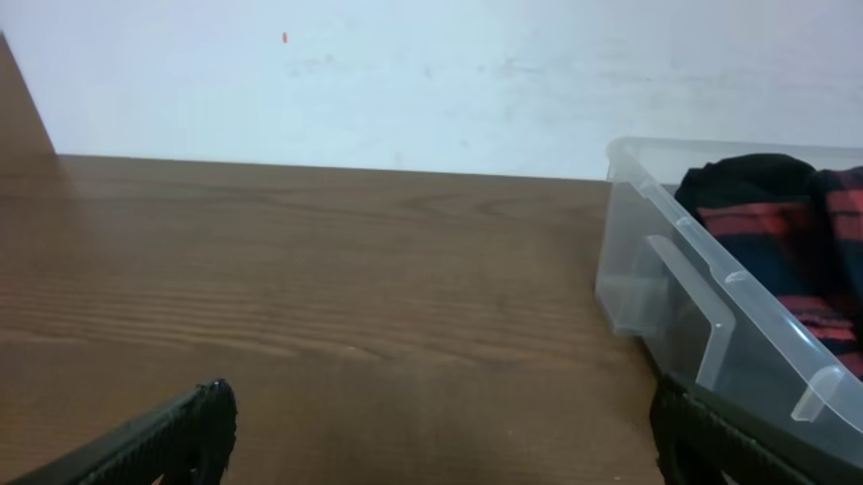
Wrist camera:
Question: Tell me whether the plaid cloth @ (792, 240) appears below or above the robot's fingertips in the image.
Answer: above

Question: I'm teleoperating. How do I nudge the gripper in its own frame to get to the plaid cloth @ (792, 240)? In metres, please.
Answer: 0.205 meters to the right; 0.035 meters down; 0.155 meters forward

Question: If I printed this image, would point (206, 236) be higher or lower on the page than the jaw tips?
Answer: higher

